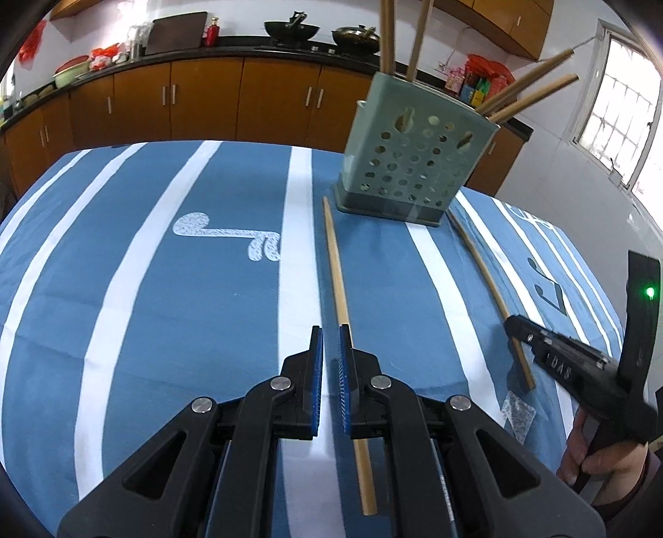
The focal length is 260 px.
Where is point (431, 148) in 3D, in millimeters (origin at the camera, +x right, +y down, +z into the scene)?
(94, -112, 206)

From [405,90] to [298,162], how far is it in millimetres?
183

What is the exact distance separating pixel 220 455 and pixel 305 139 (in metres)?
1.420

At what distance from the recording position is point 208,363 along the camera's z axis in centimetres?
12.8

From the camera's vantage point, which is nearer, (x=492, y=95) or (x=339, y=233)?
(x=339, y=233)

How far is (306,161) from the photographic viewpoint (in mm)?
316

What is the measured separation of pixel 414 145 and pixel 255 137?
1.241m

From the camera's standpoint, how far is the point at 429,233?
0.271 m

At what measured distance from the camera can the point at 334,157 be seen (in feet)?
1.127

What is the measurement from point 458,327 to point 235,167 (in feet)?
0.945

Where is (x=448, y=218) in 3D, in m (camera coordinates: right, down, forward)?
(0.157, -0.068, 0.311)

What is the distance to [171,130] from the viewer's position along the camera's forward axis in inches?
40.18

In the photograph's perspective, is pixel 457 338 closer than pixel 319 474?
No

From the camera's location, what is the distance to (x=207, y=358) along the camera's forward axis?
0.427 ft

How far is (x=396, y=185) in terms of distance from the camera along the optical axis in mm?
239

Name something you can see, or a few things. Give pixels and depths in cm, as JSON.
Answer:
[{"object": "holder", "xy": [410, 165], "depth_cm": 22.1}]

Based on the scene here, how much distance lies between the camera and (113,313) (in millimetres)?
125

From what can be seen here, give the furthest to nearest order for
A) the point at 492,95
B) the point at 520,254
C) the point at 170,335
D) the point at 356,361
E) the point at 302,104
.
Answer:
the point at 492,95, the point at 302,104, the point at 520,254, the point at 170,335, the point at 356,361
